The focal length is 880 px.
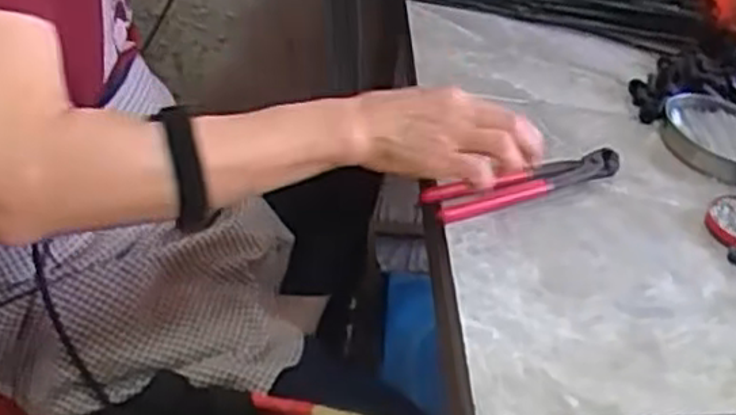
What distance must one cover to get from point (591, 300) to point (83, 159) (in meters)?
0.36

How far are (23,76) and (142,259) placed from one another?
10.57 inches

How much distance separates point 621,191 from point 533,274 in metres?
0.17

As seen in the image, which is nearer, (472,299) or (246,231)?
(472,299)

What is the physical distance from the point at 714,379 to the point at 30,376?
22.05 inches

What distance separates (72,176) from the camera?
58.1 cm

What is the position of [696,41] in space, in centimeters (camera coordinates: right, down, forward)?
(40.8, -20.6, 104.6)

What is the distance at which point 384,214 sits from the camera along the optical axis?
69.34 inches

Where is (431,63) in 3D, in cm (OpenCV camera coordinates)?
(7.1, -15.9, 95.3)

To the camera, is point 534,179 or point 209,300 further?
point 209,300

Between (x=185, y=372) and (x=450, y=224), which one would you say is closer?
(x=450, y=224)

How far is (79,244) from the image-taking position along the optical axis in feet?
2.64

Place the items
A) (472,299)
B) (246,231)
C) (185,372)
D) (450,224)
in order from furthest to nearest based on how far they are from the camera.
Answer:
(246,231)
(185,372)
(450,224)
(472,299)

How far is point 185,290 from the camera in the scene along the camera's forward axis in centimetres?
83.5

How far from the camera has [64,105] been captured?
23.03 inches

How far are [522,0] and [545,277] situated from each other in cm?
56.6

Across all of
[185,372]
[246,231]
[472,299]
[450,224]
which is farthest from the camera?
[246,231]

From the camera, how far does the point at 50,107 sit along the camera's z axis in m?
0.58

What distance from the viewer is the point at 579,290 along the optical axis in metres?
0.63

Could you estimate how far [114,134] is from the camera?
1.930ft

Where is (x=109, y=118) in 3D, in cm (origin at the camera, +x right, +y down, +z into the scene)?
(-16.8, -6.0, 59.4)

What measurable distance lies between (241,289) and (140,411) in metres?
0.16

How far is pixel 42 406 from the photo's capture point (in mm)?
797
